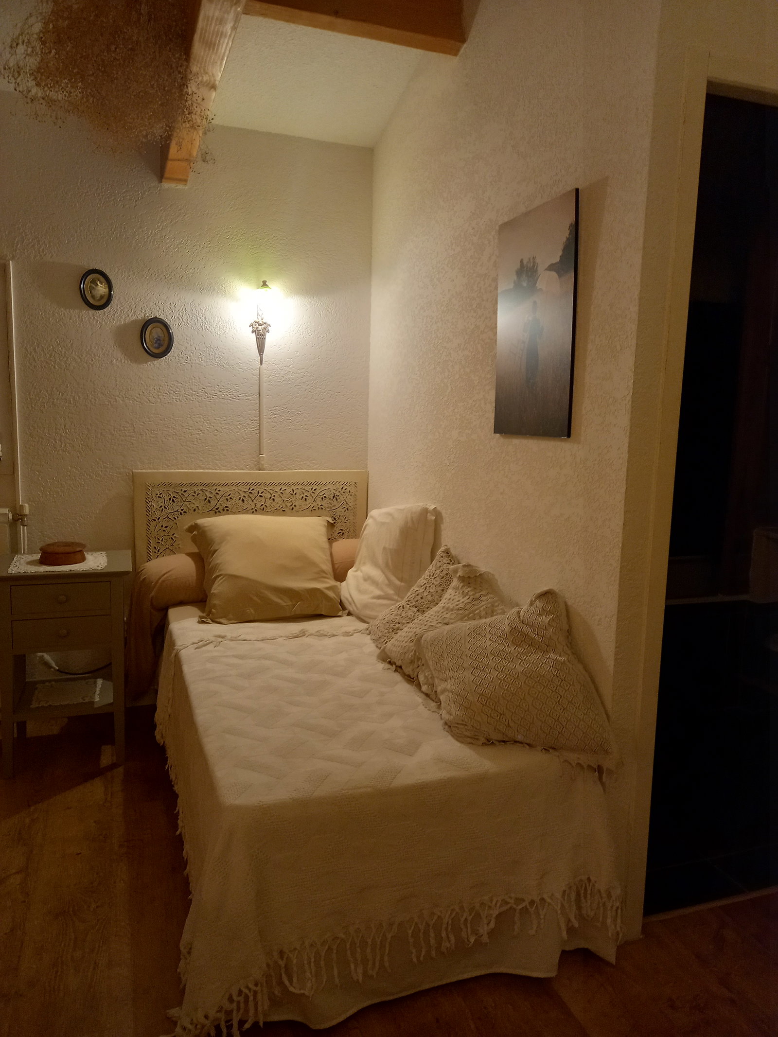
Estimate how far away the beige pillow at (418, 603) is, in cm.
241.1
